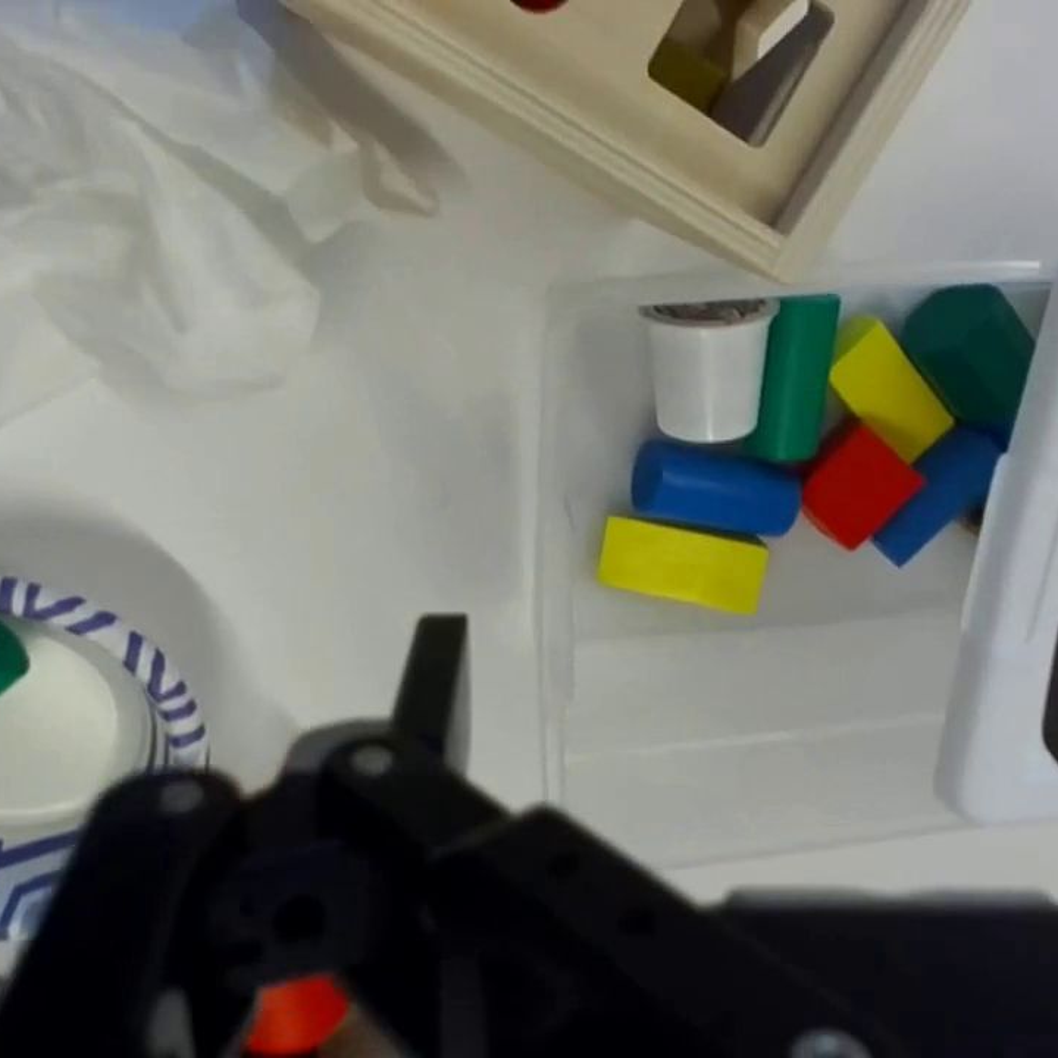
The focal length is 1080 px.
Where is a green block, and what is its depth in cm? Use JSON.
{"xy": [783, 443], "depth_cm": 40.2}
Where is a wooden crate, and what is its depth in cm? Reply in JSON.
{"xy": [541, 71], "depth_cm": 24.2}
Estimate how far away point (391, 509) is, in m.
0.410
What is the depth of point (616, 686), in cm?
46.4
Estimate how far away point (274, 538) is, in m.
0.404
